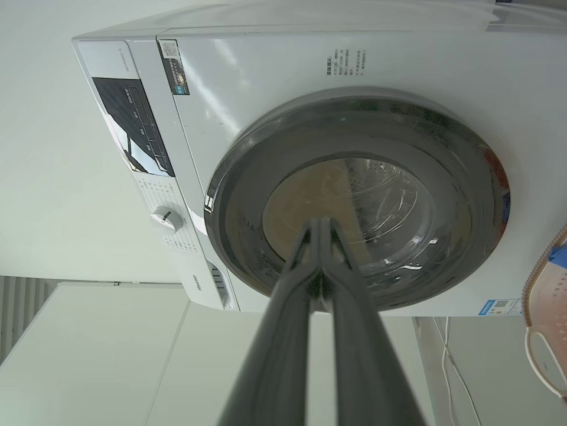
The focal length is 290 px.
Q: Which is nearer in depth, the door at <460, 177> or the spot at pixel <102, 150>?
A: The door at <460, 177>
Q: How far are the door at <460, 177> and the spot at pixel <102, 150> from each other?
A: 128 cm
Q: Order the spot at pixel <463, 240> and the spot at pixel <80, 162> by distance to the camera: which is closest?
A: The spot at pixel <463, 240>
Q: Do you think the spot at pixel <163, 272> or the spot at pixel <469, 125> is closer to the camera?
A: The spot at pixel <469, 125>
Q: Check whether the spot at pixel <277, 173> lies at a greater depth than the spot at pixel <91, 119>.
A: No
